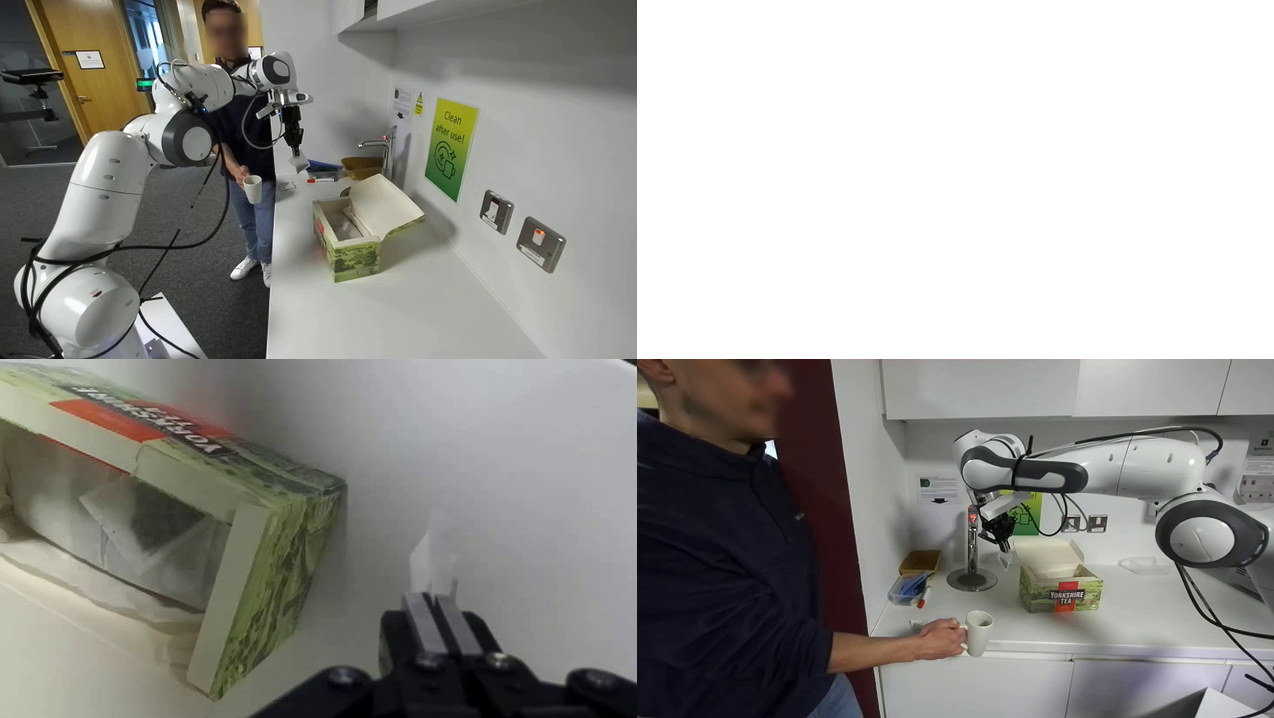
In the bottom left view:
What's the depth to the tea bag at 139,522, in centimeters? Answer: 43.2 centimeters
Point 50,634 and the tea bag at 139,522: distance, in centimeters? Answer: 9.3 centimeters
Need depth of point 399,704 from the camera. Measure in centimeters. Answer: 11.8 centimeters
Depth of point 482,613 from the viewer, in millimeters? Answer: 434 millimeters
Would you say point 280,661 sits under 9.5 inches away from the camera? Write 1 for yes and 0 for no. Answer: 0
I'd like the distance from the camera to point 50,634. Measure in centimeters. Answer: 41.9 centimeters
